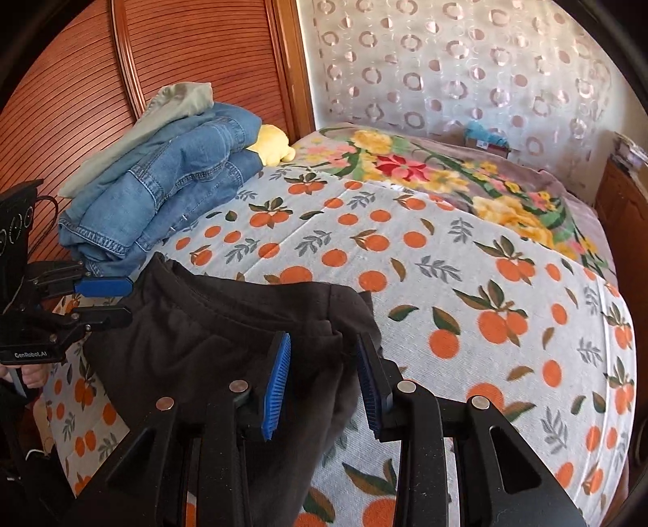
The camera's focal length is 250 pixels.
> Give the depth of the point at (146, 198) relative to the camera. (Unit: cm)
19.7 cm.
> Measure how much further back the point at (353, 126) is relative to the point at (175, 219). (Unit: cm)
87.0 cm.
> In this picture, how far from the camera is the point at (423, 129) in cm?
149.5 cm.
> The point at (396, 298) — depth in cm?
17.1 cm.
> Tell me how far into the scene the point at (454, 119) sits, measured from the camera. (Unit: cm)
130.6 cm.
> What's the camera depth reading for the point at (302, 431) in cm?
10.6 cm.
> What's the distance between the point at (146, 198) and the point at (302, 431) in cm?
24.2 cm.
